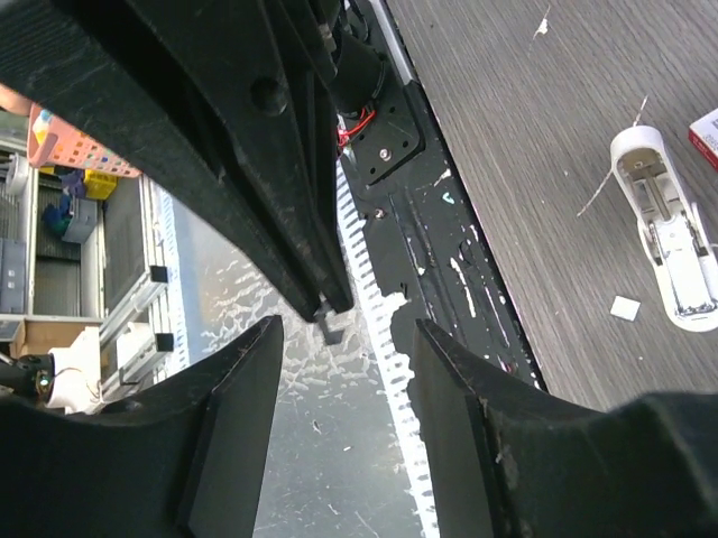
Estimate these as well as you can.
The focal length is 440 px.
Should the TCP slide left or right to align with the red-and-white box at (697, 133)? right
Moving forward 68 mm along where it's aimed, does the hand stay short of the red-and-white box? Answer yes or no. Yes
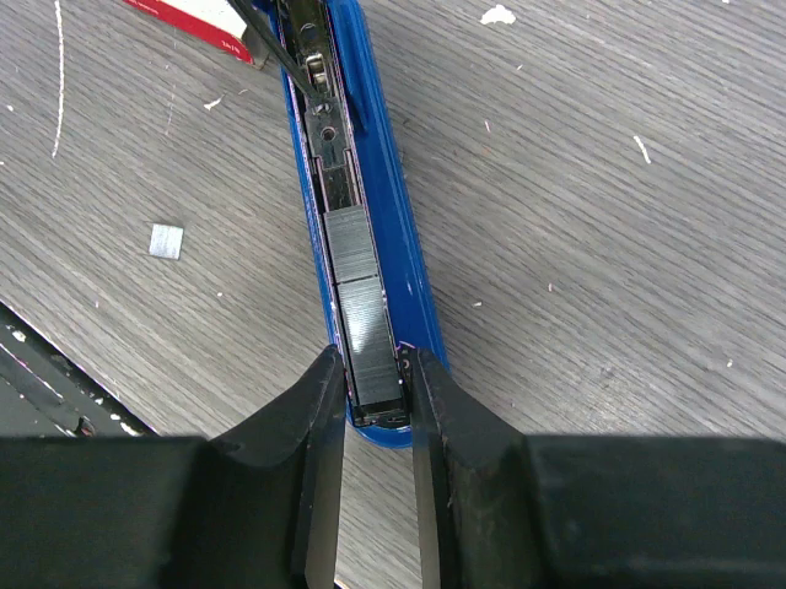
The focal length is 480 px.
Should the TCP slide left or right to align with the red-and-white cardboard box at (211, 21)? left
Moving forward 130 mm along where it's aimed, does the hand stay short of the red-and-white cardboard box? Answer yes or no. No
